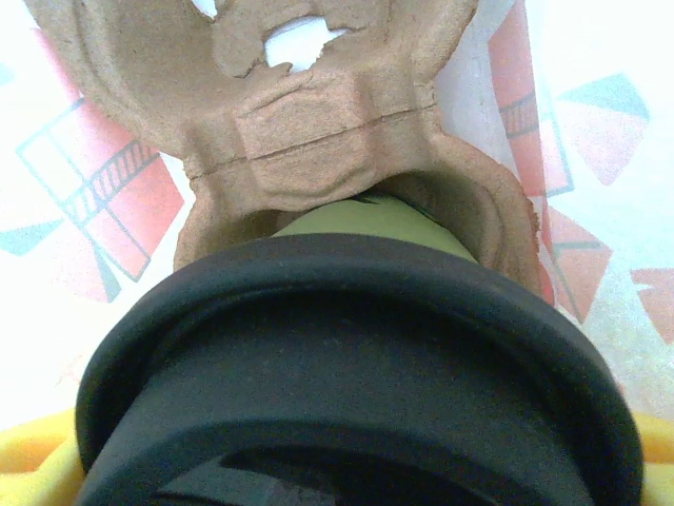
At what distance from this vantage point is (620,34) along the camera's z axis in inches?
4.73

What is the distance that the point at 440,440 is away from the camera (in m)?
0.046

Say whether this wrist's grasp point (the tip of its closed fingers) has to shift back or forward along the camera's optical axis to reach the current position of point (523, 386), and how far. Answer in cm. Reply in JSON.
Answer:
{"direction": "back", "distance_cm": 3.2}

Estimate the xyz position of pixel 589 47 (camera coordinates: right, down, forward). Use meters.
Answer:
(0.077, -0.062, 0.123)

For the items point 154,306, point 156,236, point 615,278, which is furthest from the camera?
point 156,236

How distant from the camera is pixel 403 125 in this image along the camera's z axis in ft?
0.434

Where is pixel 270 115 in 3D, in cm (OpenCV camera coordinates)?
(-2.1, -4.6, 13.7)

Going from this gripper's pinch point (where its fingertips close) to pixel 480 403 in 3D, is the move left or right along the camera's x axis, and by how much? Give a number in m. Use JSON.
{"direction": "right", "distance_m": 0.017}

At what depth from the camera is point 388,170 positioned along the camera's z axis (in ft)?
0.452

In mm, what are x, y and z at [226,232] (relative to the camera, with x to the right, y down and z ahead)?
(-39, -8, 154)

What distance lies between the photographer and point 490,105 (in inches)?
5.36

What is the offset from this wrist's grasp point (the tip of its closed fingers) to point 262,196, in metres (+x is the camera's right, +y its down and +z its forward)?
(-0.026, -0.056, 0.056)

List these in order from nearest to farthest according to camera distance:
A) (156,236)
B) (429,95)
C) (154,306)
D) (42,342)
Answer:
(154,306), (429,95), (156,236), (42,342)

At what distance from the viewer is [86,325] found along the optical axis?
192 millimetres

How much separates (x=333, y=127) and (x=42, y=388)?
0.200 meters

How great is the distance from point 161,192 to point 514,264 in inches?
5.46

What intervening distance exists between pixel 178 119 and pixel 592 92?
0.444 feet

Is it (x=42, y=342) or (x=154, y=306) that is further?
(x=42, y=342)

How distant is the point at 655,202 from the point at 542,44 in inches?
2.54

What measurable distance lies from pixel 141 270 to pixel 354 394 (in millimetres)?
155

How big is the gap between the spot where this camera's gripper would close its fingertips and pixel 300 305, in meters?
0.045

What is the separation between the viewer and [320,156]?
13.8 cm

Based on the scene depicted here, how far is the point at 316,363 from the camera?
5.0cm

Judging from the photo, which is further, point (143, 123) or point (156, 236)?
point (156, 236)

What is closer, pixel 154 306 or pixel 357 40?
pixel 154 306

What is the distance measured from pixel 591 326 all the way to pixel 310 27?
0.150 meters

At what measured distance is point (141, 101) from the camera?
14.4 centimetres
